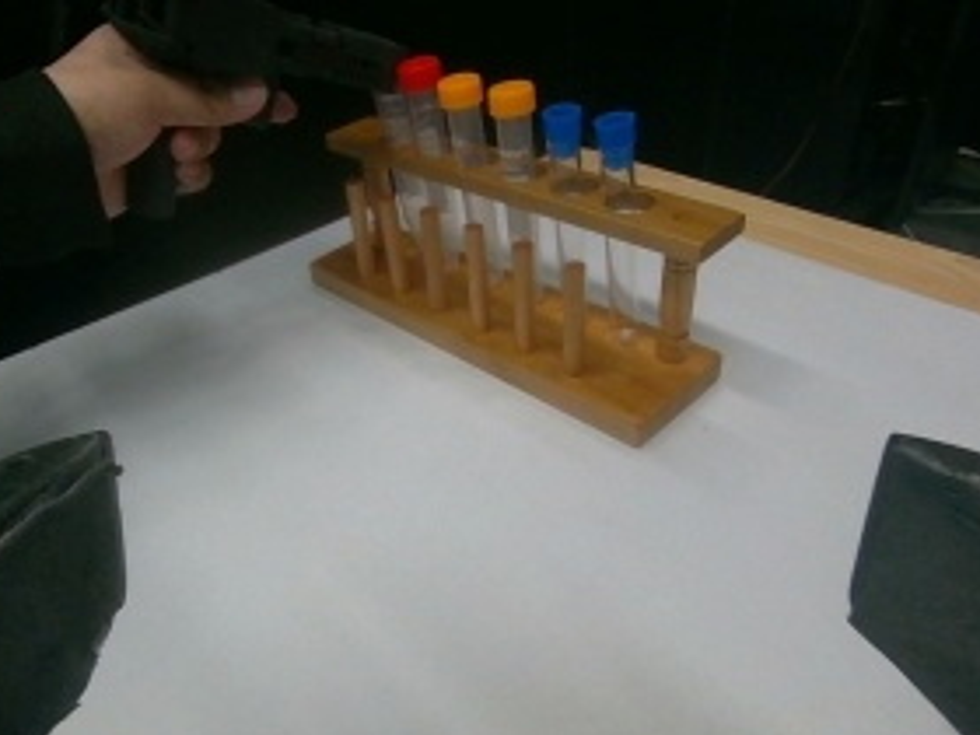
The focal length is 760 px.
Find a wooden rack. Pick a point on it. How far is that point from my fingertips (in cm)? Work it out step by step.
Where the fingertips would meet: pixel (468, 477), depth ≈ 11.2 cm
Wooden rack: pixel (617, 376), depth ≈ 35.1 cm
Ahead = object depth − fingertip depth = 35.1 − 11.2 = 23.9 cm
Right of the fingertips ≈ 8.8 cm
Down from the fingertips ≈ -2.9 cm
Total distance = √(ahead² + right² + down²) = √(23.9² + 8.8² + (-2.9)²) = 25.6 cm
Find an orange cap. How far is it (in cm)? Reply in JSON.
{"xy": [509, 96], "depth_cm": 34.2}
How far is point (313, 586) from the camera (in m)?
0.295
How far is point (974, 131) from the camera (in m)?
1.792
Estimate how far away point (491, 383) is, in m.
0.382
